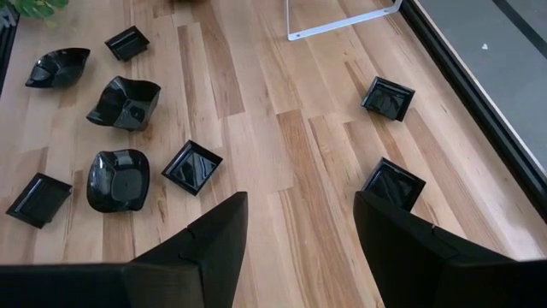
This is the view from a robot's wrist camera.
How far is the square black plate near (191, 168) displaced sideways from the gripper fingers? No need to be exact.
left 13 cm
Along the approach direction, how far must the gripper still advance to reach the square black plate near (191, 168)? No need to be exact.
roughly 25 cm
